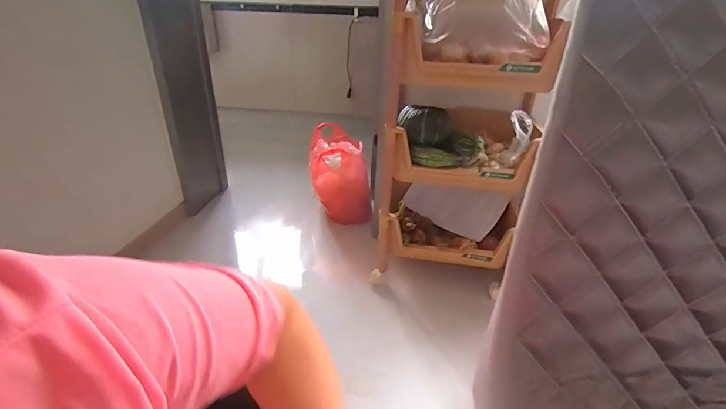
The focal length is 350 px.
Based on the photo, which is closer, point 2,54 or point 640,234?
point 640,234

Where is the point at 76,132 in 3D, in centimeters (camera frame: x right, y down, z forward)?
(-65.3, -16.4, 80.9)

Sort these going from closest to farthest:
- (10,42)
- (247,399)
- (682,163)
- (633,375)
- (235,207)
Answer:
1. (682,163)
2. (633,375)
3. (247,399)
4. (10,42)
5. (235,207)

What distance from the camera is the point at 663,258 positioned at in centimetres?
23.1

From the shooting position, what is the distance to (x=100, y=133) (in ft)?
2.76

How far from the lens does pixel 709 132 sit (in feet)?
0.69

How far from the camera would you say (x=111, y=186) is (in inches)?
40.61

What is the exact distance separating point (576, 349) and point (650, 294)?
62mm

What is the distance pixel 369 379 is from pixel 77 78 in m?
0.86

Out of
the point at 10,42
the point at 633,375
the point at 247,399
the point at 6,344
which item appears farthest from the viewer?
the point at 10,42

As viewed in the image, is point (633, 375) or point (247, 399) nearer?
point (633, 375)

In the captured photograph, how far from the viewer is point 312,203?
1.73 m

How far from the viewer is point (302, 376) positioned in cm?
30.9

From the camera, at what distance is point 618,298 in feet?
0.79

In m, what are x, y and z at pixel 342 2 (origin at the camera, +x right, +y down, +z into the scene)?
(-0.124, -1.204, 2.111)

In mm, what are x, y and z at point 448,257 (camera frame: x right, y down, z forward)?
(245, 151, 1017)

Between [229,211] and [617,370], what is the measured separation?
1599mm

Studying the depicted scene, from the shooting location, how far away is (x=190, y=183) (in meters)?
1.27

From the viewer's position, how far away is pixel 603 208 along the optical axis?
217mm

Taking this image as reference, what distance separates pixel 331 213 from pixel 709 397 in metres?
1.29

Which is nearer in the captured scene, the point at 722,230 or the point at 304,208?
the point at 722,230

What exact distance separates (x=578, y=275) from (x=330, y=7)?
2.35m

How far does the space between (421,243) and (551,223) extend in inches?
32.81
